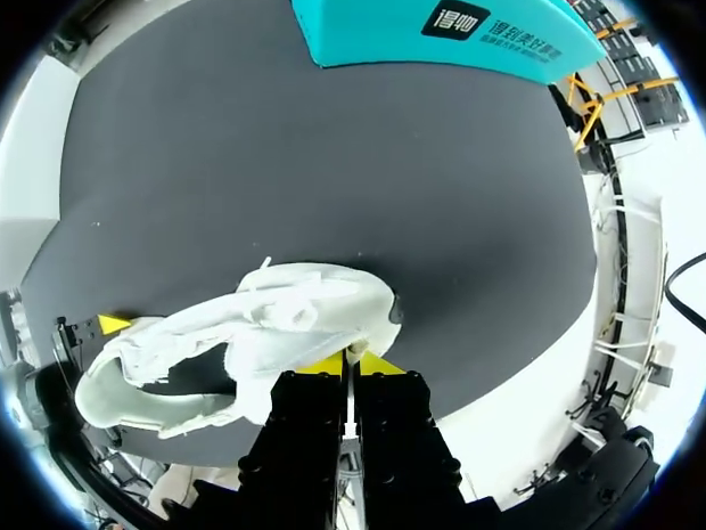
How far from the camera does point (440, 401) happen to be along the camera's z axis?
23.2 cm

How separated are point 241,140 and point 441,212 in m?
0.19

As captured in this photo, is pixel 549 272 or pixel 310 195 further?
pixel 549 272

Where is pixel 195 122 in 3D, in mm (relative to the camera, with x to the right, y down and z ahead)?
(-153, -137, 166)

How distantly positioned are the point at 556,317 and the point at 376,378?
33.1 centimetres

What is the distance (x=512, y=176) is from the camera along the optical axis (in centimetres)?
21.8

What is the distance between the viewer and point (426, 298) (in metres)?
0.21

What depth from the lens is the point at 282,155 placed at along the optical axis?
0.18 meters

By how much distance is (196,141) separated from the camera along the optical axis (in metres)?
0.17

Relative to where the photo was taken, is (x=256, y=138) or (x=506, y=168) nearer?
(x=256, y=138)

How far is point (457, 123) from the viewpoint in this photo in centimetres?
20.3

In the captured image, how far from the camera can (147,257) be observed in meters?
0.17

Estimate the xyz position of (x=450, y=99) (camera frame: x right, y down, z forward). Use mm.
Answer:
(105, -177, 199)

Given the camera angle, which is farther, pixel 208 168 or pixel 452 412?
pixel 452 412

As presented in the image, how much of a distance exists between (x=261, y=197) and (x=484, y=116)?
253mm

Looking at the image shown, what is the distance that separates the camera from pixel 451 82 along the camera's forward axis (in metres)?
0.20

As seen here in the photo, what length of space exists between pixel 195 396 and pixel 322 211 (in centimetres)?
22.6
